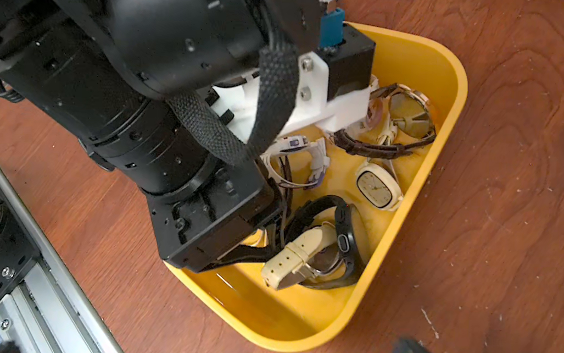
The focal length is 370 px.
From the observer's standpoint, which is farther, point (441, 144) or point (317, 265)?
point (317, 265)

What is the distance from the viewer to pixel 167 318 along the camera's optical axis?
0.320 metres

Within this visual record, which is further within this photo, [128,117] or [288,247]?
[288,247]

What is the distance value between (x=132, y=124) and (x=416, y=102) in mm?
227

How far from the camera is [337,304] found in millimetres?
296

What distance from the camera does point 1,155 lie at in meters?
0.462

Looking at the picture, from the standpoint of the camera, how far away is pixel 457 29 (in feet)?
1.253

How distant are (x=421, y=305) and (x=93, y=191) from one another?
338 millimetres

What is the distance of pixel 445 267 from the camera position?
29.5cm

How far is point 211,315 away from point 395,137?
20.7 centimetres

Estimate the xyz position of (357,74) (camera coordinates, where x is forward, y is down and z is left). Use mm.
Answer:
(213, -53, -39)

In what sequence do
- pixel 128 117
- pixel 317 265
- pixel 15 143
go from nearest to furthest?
1. pixel 128 117
2. pixel 317 265
3. pixel 15 143

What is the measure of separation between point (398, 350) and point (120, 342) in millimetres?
292

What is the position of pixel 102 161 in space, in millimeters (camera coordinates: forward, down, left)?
(169, -7, 88)

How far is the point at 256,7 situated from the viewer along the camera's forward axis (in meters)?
0.101

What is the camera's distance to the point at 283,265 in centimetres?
26.5

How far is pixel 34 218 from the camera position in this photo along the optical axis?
40.0 cm

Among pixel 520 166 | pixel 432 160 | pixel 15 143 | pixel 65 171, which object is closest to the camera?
pixel 432 160

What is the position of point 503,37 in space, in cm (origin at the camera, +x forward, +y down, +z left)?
(36.8, -11.8, -19.3)

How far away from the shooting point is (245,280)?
317 mm

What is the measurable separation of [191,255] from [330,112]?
0.354 ft

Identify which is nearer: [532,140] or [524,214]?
[524,214]

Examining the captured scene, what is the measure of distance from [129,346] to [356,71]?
28.1cm
